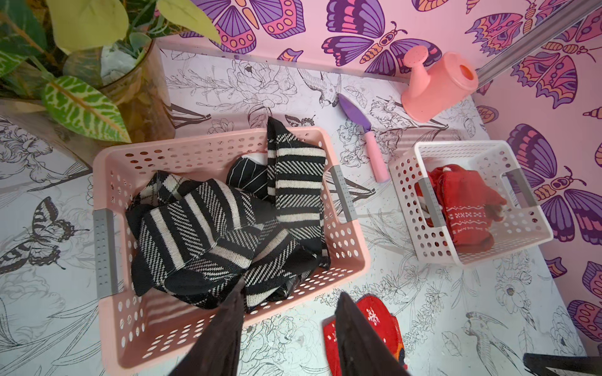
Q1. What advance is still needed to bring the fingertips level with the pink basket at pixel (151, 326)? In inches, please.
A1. 3.6 inches.

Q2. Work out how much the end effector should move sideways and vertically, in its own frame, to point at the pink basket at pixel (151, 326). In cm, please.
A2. Left by 16.7 centimeters and down by 17.0 centimeters.

